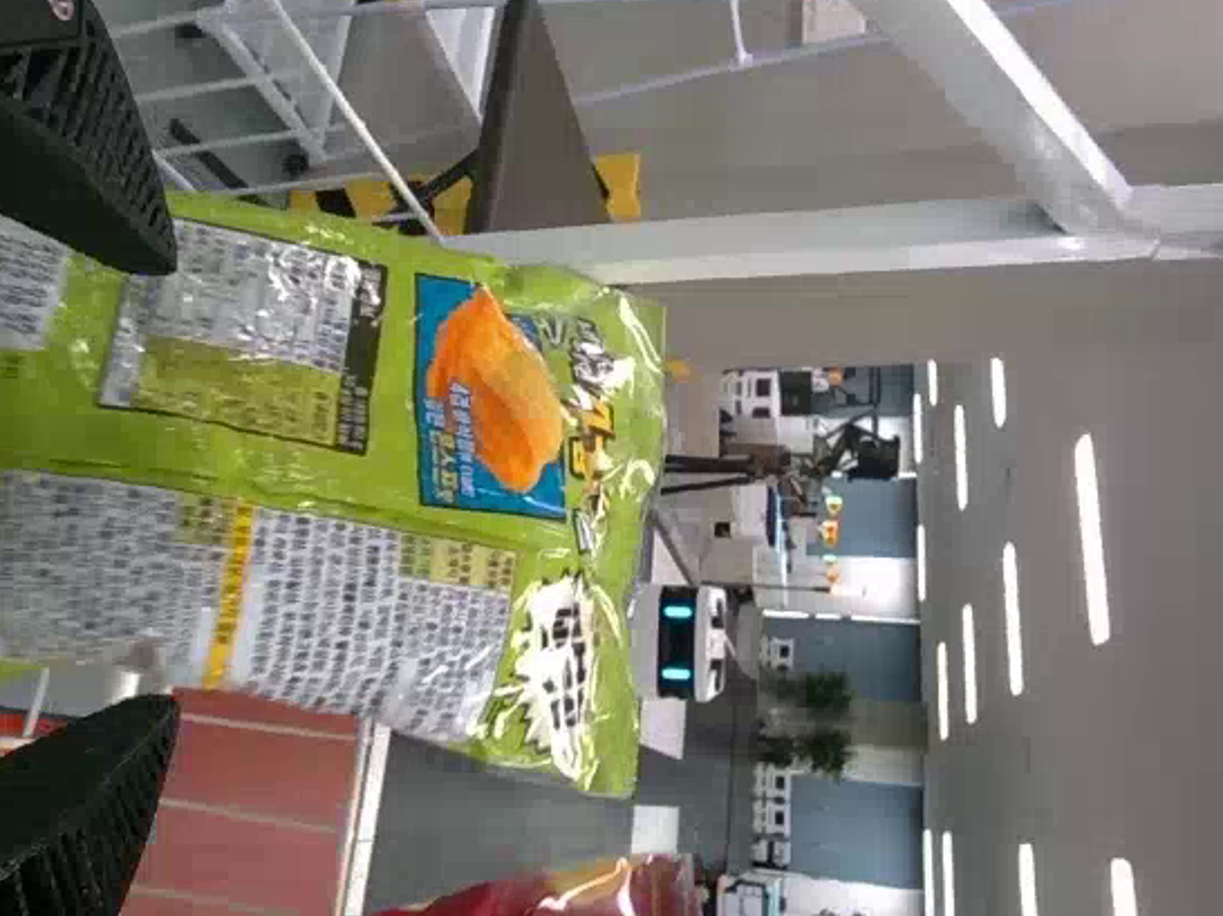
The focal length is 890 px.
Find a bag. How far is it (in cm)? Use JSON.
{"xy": [339, 464], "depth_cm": 22.7}
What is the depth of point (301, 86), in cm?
191.1
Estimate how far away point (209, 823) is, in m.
0.278
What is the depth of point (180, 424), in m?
0.212
